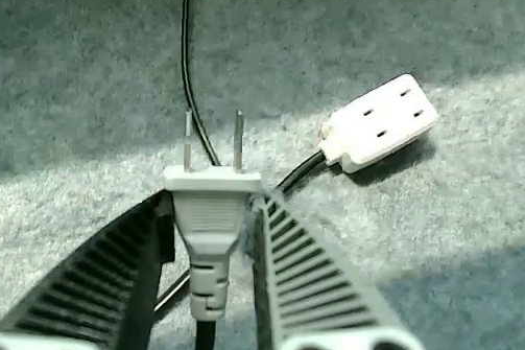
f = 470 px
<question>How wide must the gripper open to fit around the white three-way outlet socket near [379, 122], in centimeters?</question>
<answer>I'd say 3.1 cm.</answer>
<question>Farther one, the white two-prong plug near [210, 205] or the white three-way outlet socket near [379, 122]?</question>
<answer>The white three-way outlet socket is farther.</answer>
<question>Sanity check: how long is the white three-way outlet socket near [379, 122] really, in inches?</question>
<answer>Somewhere around 2.3 in.</answer>
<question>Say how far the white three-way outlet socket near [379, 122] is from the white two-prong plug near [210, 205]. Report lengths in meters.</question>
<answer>Looks like 0.139 m.</answer>
